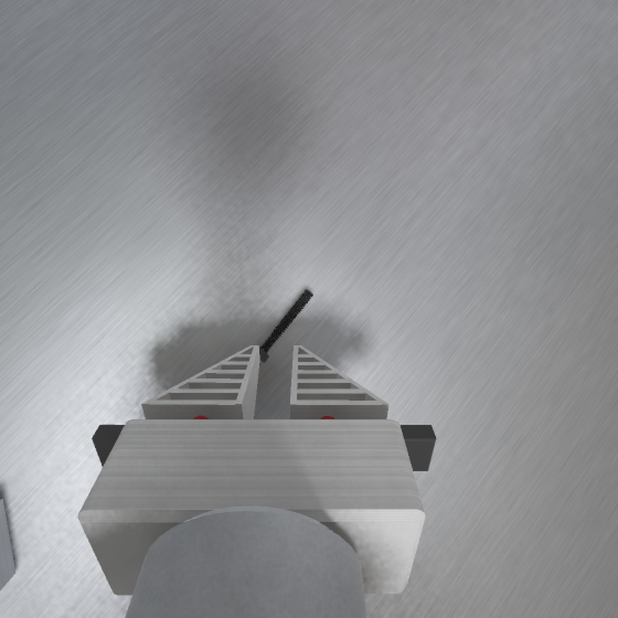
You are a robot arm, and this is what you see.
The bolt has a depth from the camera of 18 cm.
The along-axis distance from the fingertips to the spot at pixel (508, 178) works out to 9 cm.
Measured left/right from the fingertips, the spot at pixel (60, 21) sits 9 cm left.
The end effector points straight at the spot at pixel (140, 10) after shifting 6 cm left and 12 cm up.
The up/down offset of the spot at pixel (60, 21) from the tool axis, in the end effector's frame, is 11 cm up.
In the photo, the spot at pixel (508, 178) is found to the right of the gripper.
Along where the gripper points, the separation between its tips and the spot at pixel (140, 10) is 10 cm.
